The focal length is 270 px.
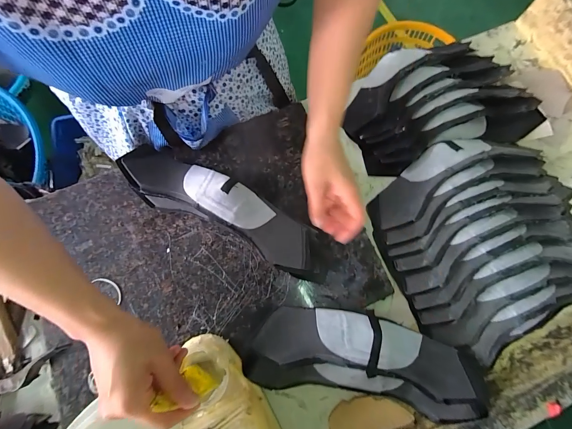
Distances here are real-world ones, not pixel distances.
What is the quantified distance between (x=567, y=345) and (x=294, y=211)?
451 mm

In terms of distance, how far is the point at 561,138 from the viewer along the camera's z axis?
493 millimetres

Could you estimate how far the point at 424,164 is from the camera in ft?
1.52

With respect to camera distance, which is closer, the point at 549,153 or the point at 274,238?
the point at 274,238

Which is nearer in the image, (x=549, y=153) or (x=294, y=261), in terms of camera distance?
(x=294, y=261)

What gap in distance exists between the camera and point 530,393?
1.166ft

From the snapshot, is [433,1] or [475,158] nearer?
[475,158]

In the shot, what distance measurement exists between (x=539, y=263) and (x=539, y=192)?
0.398ft

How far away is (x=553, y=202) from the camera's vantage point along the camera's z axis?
438mm

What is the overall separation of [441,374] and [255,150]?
43.5cm

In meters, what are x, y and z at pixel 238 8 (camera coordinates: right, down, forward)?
(-0.037, -0.156, 0.210)

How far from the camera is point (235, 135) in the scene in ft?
1.55

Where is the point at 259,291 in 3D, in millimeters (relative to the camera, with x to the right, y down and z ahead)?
(-42, 116, 414)

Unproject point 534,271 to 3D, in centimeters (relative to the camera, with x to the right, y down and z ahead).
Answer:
(36.4, 8.5, 40.8)

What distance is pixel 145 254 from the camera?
1.388ft

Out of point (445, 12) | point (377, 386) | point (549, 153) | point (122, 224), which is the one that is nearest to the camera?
point (377, 386)

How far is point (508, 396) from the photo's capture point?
36.9 centimetres

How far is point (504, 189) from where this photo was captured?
1.485ft

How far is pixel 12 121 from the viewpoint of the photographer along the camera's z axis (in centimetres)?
74.4

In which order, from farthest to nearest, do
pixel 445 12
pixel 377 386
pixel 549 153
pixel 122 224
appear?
1. pixel 445 12
2. pixel 549 153
3. pixel 122 224
4. pixel 377 386

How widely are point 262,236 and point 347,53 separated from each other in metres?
0.26

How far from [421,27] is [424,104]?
100.1 cm

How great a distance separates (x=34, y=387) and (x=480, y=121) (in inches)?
33.07
